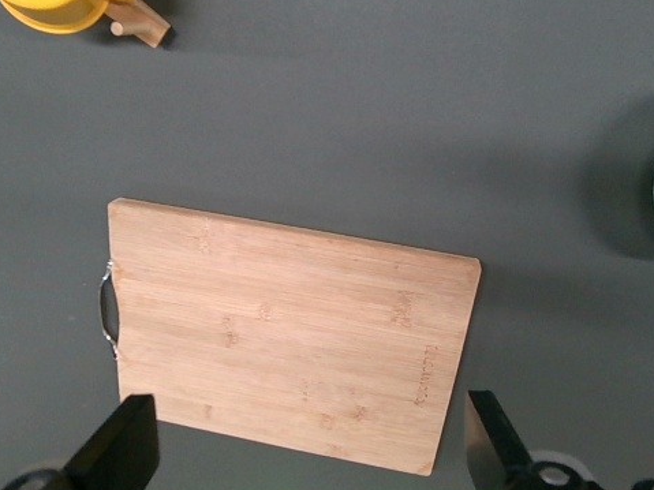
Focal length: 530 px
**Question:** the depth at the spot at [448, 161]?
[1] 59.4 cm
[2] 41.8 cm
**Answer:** [2]

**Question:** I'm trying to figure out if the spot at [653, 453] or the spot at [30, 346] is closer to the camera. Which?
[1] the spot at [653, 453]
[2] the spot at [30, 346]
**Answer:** [1]

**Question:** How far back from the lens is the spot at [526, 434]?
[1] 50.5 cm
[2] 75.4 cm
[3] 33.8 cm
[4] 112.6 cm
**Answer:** [1]

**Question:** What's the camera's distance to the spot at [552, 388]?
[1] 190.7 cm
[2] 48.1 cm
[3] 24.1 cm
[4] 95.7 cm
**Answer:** [2]

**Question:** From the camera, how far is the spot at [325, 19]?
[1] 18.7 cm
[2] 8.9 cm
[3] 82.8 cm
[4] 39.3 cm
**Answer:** [4]

